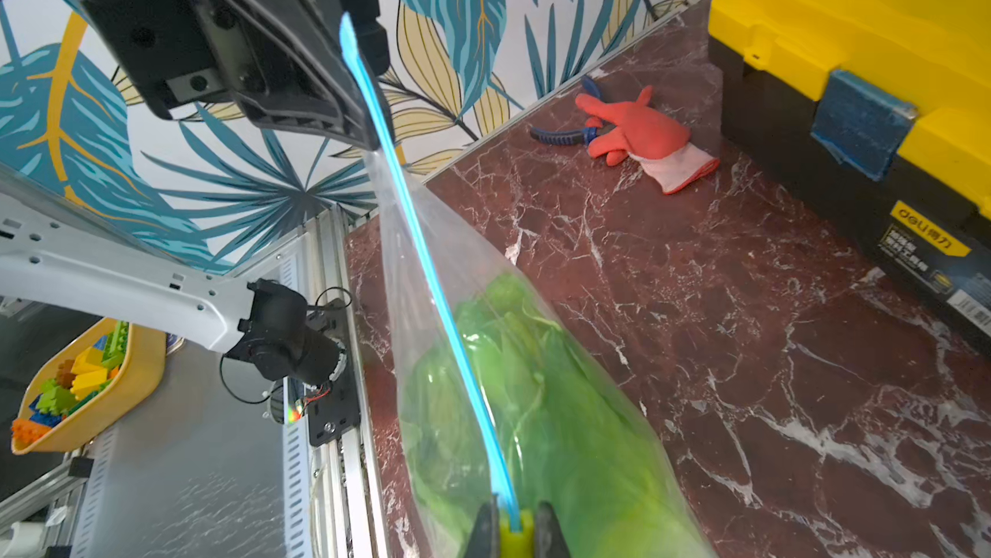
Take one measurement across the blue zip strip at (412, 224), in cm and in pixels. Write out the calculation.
Real size ≈ 14.3 cm
Endpoints: (342, 18), (518, 531)
Apparent size = sqrt((518 - 342)^2 + (531 - 18)^2) = 542 px
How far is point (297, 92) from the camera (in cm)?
15.2
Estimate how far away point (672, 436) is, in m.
0.36
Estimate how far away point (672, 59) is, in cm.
57.5
